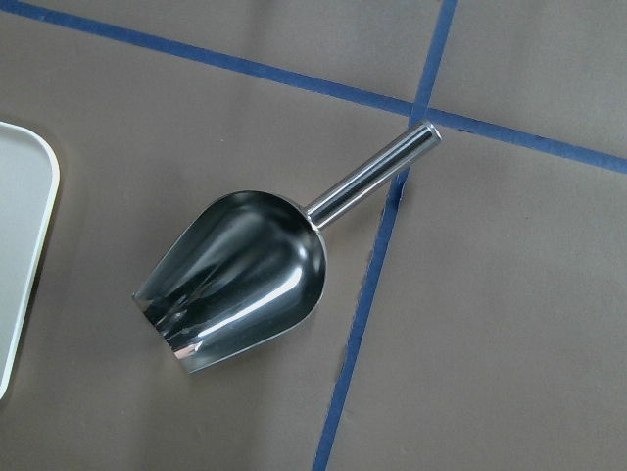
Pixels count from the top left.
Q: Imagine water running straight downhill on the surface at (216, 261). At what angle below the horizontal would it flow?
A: ~12 deg
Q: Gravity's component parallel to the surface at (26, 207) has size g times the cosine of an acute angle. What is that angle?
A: ~89 deg
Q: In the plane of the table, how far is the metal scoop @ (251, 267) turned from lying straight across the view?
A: ~41 deg
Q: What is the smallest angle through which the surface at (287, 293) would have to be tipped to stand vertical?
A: ~75 deg
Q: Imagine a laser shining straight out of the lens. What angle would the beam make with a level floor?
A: ~87 deg
